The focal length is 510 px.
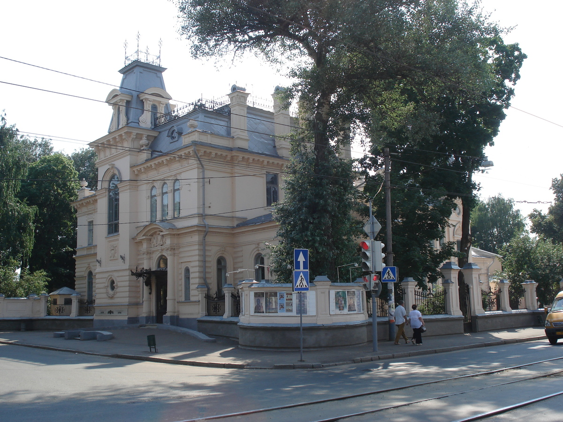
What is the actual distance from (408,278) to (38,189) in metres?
35.5

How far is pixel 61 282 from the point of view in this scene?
145 feet

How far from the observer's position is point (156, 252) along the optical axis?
28203 millimetres

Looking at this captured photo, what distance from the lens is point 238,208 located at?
27766 millimetres

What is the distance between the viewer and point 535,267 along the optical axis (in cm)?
2917

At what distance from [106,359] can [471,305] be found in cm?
1511

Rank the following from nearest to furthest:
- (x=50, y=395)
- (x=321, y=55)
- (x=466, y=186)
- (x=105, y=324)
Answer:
1. (x=50, y=395)
2. (x=321, y=55)
3. (x=466, y=186)
4. (x=105, y=324)

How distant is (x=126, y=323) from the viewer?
28.9m

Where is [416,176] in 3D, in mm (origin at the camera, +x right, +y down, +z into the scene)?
(6837, -1742, 25641)

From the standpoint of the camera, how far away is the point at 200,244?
2602 centimetres

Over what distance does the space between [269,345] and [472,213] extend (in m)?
51.8

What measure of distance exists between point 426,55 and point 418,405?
14.1 metres

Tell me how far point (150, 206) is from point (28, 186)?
19661 millimetres

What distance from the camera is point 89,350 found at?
60.8 ft

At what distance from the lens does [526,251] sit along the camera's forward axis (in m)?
29.7

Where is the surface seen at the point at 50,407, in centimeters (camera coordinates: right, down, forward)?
(-367, 313, 807)

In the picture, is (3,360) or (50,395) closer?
(50,395)

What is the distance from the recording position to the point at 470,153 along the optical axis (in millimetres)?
25172

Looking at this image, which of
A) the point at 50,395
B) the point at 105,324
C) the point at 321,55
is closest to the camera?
the point at 50,395

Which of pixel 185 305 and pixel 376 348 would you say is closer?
pixel 376 348

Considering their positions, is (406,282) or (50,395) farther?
(406,282)

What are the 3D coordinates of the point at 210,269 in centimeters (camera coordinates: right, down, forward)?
(-367, 304, 2623)

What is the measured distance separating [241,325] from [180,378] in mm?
5990
